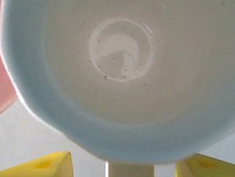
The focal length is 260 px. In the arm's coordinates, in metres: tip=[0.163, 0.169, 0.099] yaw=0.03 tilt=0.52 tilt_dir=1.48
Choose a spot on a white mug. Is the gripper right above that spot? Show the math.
White mug: at (139, 38)
Where the gripper would land: (123, 164)
Offset right in the image ~ 0.018 m
Offset up in the image ~ 0.059 m
Image right, in the arm's axes = (cos(yaw), sin(yaw)) = (cos(0.03), sin(0.03)) = (1.000, 0.030)
Image up, in the arm's axes = (-sin(yaw), cos(yaw)) = (-0.030, 1.000)
Move = offset right * image right + offset up * image up = 0.018 * (1.000, 0.030) + 0.059 * (-0.030, 1.000) = (0.016, 0.060) m
Goal = tip + move = (0.163, 0.169) + (0.016, 0.060) = (0.179, 0.229) m
Distance to move = sqrt(0.016**2 + 0.060**2) = 0.062 m
Lined up (within 0.02 m)? 0.062 >= 0.02, so no
